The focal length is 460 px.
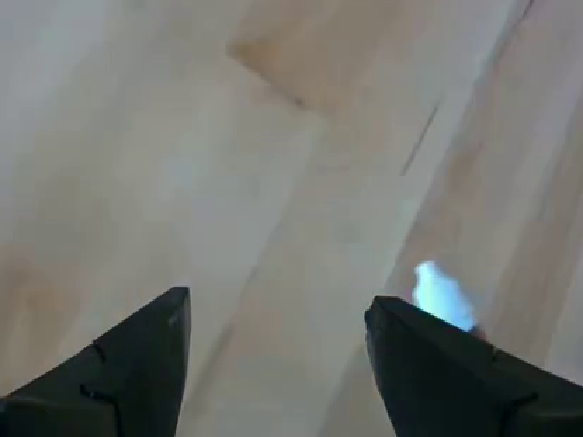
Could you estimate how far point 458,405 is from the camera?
7.3 centimetres

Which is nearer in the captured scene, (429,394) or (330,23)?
(429,394)

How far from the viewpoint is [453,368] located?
75 mm

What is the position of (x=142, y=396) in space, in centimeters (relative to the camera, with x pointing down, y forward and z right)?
(2.7, 6.6, -2.3)

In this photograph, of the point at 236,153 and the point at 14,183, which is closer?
the point at 14,183

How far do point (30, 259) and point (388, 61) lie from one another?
0.478 feet

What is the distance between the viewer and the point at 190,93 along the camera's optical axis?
15.2 cm

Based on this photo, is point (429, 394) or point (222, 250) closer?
point (429, 394)

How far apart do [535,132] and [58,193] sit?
18.9 centimetres

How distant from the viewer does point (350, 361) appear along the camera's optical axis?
0.164 meters

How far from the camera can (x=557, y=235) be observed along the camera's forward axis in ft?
0.662

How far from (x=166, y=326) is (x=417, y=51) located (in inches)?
6.03

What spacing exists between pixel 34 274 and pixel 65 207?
2.3 cm

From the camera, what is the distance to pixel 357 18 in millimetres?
177

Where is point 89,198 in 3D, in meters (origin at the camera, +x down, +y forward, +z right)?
(-0.006, 0.137, -0.064)

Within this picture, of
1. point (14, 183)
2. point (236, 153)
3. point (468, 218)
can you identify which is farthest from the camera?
point (468, 218)

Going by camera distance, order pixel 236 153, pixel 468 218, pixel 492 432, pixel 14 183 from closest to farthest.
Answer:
pixel 492 432 < pixel 14 183 < pixel 236 153 < pixel 468 218

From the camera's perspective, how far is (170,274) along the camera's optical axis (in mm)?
144

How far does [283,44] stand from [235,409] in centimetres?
12.8

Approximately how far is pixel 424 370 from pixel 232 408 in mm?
86

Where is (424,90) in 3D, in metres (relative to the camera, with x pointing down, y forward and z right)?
(-0.050, 0.185, 0.051)

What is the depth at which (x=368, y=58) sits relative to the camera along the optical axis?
0.582 ft

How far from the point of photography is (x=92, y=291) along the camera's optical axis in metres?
0.135
